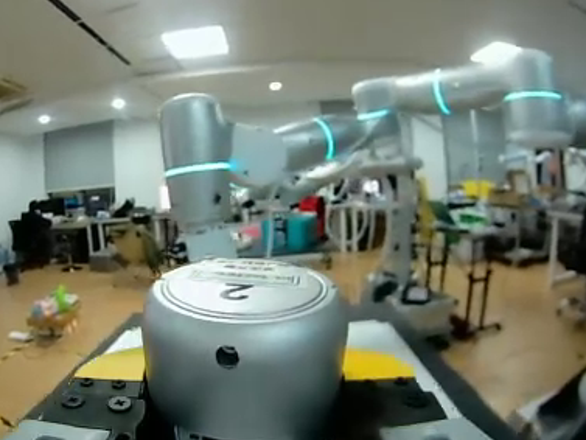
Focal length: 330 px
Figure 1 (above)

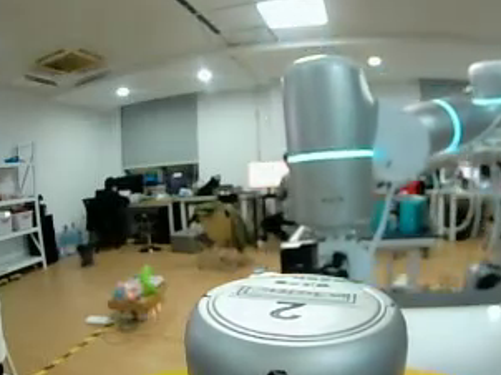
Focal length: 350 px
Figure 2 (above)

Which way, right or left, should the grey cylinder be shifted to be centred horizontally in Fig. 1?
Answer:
right
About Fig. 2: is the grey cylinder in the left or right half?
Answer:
right
